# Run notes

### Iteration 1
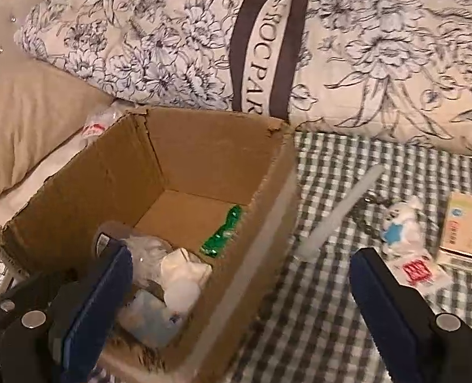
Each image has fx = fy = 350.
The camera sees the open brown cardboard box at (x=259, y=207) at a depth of 28.8 cm.
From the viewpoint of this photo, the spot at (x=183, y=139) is 44.0 cm away.
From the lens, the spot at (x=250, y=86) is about 56.9 cm away.
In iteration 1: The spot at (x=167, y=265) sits 37.7 cm from the camera.

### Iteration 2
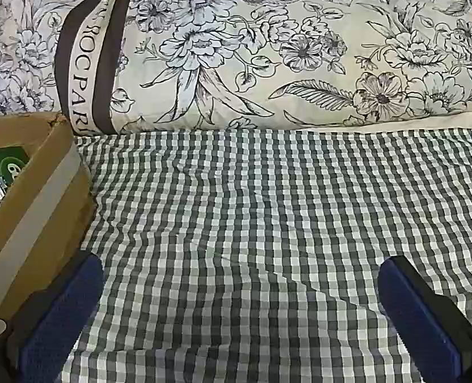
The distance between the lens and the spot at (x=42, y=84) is 56.2 cm.
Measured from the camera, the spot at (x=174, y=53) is 54.0 cm away.
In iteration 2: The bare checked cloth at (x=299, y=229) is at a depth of 40.1 cm.
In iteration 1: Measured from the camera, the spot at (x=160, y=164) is 49.6 cm away.
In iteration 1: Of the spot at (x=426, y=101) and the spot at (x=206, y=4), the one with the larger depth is the spot at (x=206, y=4).
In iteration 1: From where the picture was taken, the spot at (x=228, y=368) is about 31.3 cm away.
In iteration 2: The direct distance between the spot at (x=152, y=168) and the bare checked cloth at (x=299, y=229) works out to 23.6 cm.
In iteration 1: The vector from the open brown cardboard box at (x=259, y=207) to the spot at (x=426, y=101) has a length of 34.4 cm.
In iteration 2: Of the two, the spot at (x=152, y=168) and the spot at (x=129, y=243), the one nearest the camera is the spot at (x=129, y=243).
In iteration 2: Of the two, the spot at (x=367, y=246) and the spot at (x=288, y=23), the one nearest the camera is the spot at (x=367, y=246).
